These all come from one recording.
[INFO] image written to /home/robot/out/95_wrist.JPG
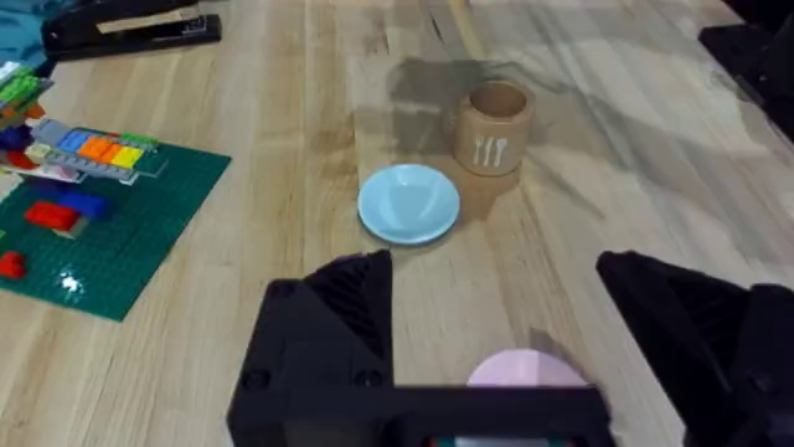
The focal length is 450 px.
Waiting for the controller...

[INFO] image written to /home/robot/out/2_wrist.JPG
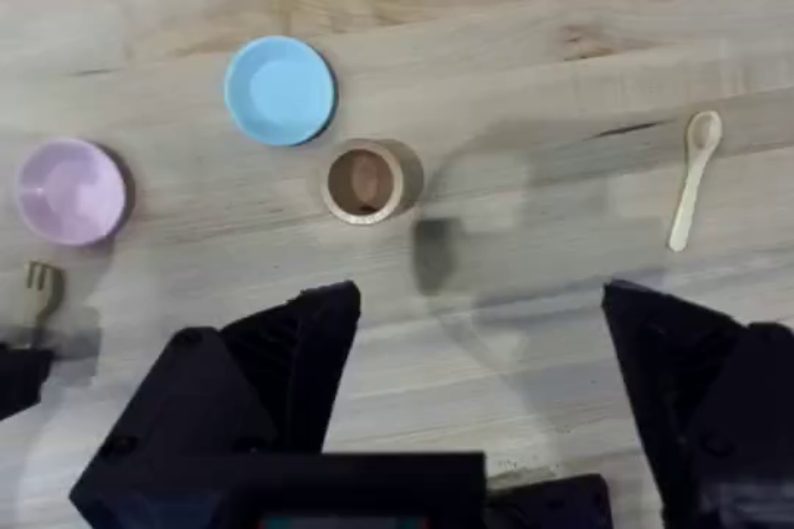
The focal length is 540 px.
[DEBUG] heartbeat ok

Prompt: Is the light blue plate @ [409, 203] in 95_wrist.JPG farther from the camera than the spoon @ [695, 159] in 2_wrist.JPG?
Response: no

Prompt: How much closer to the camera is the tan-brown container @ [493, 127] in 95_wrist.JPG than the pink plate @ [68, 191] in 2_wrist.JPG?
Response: 6.4 centimetres

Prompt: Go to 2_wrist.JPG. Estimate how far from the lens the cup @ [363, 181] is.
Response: approximately 38.6 centimetres

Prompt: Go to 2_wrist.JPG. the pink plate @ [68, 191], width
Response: approximately 8.3 centimetres

